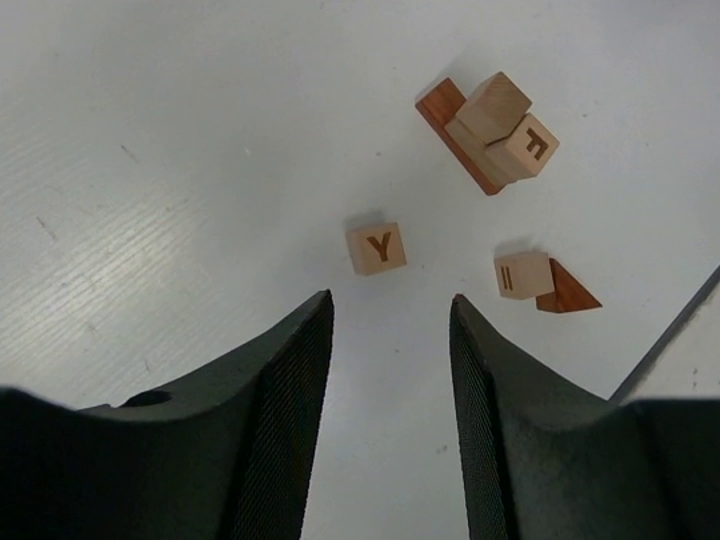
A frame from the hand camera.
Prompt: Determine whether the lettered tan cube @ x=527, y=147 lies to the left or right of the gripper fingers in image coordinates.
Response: Right

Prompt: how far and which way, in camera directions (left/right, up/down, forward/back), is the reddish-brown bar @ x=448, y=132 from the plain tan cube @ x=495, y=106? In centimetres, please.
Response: 2.5 cm left, then 0.6 cm down, then 5.3 cm forward

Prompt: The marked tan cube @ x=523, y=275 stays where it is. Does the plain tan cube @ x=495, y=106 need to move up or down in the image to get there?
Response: Down

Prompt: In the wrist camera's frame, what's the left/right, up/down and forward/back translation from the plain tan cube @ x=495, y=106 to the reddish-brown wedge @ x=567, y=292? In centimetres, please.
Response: 6.5 cm right, then 12.3 cm down, then 6.8 cm forward

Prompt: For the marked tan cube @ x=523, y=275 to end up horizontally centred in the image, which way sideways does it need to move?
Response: Left

